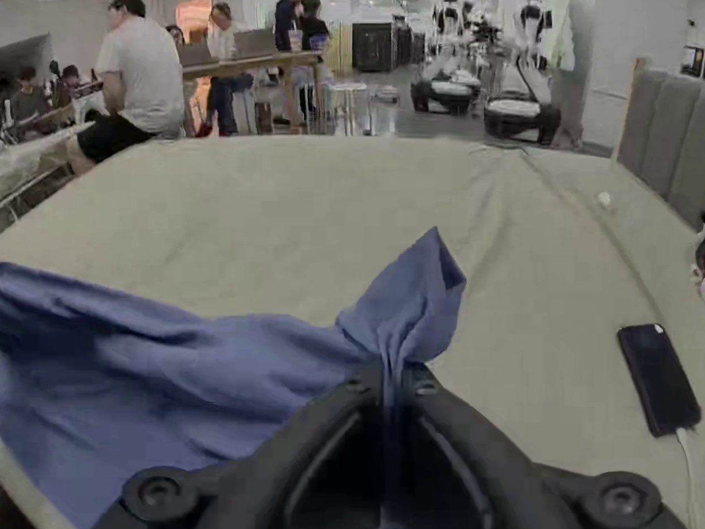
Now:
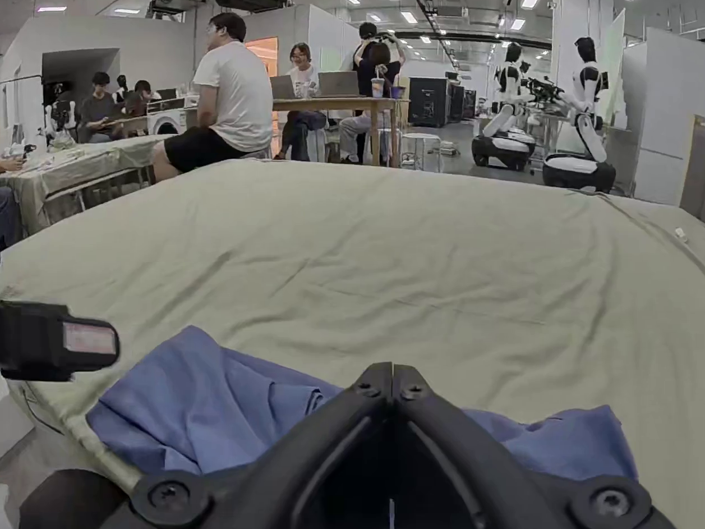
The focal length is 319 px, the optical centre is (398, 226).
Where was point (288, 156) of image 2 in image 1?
[213, 122]
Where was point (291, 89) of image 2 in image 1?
[208, 54]
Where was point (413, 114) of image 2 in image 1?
[357, 60]
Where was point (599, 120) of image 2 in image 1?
[543, 60]
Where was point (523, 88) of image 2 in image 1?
[465, 29]
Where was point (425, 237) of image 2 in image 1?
[266, 231]
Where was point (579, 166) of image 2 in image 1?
[521, 109]
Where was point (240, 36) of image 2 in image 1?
[142, 12]
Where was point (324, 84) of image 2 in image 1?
[242, 45]
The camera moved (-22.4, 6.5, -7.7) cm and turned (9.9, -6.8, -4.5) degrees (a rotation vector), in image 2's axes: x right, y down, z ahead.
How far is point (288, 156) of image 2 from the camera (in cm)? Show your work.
Match in image 1: (213, 122)
Lens distortion: too large to triangulate
Depth by eye ≈ 280.8 cm
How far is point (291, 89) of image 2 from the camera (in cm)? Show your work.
Match in image 1: (208, 54)
Lens distortion: too large to triangulate
Depth by eye ≈ 226.5 cm
